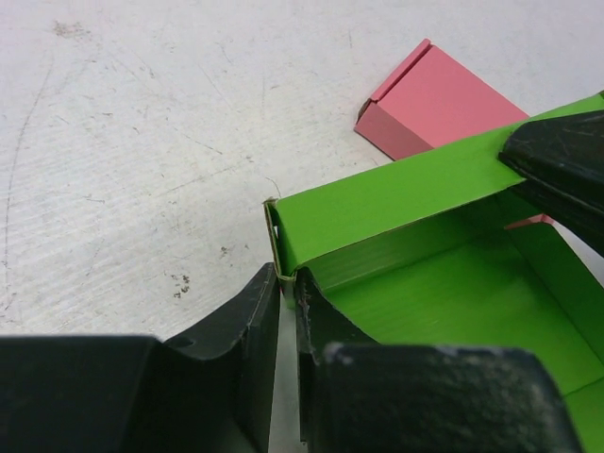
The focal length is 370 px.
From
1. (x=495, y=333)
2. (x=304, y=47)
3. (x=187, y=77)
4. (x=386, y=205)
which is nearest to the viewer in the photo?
(x=386, y=205)

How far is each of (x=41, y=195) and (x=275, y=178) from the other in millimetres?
117

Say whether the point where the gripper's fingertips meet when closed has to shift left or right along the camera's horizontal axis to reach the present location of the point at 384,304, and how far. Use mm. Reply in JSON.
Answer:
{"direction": "right", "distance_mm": 47}

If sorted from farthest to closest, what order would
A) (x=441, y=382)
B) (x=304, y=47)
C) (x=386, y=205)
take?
(x=304, y=47) → (x=386, y=205) → (x=441, y=382)

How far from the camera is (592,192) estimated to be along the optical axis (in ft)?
0.33

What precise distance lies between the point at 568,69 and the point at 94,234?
39.8 cm

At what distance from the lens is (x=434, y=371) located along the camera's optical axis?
1.24 inches

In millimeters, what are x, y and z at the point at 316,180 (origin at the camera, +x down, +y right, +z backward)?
(-29, 10, -217)

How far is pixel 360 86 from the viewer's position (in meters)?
0.26

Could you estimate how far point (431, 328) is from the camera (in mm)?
181

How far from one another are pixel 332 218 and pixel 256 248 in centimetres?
8.7

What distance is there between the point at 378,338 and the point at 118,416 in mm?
162

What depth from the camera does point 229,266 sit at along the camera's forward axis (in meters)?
0.18

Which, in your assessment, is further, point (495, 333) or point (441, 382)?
point (495, 333)

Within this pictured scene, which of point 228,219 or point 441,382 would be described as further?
point 228,219

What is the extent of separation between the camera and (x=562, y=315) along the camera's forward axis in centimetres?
18.2

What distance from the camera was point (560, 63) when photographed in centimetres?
32.9

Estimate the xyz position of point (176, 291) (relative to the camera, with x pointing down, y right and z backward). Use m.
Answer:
(0.028, -0.058, -0.174)

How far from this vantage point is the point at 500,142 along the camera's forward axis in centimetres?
12.4

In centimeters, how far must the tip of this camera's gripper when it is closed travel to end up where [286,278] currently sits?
2.6

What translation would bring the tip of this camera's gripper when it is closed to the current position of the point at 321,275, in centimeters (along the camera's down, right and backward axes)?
(0.5, 1.6, -3.5)

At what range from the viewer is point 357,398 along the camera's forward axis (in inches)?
1.18

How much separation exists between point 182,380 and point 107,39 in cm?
25.1

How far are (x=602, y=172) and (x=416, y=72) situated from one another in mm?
165

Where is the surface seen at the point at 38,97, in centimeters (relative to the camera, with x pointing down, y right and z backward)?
(-7.2, -14.1, -19.8)

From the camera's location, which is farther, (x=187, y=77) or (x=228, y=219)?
(x=187, y=77)

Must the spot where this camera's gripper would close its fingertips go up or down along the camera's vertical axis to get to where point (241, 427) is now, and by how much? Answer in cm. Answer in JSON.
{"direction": "down", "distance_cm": 1.8}
